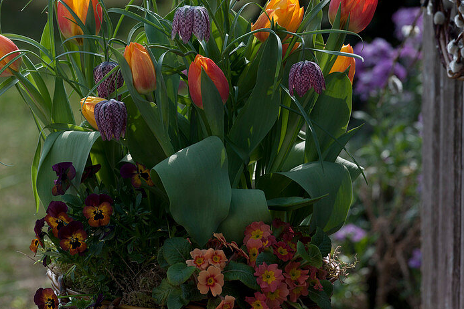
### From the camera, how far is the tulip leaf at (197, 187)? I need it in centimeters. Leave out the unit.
123.5

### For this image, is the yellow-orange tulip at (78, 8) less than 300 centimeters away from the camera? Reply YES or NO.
YES.

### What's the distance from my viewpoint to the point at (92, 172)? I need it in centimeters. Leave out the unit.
129.6

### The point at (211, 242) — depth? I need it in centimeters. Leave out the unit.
127.3

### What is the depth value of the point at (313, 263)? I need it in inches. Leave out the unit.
49.8

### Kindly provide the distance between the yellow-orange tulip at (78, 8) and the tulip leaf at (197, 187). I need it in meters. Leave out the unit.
0.232

